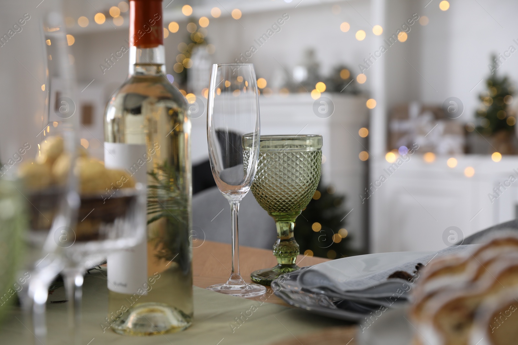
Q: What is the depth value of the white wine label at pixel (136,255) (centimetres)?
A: Roughly 66.7 cm.
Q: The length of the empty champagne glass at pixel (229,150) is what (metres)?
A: Roughly 0.242 m.
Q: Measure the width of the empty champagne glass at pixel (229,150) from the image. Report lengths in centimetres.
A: Roughly 5.2 cm.
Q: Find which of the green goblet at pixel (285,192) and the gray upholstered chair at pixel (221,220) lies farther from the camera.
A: The gray upholstered chair.
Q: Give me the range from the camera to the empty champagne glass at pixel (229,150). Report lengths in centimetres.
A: Roughly 77.8 cm.
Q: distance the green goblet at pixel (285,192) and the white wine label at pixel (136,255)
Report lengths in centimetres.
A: Roughly 22.5 cm.
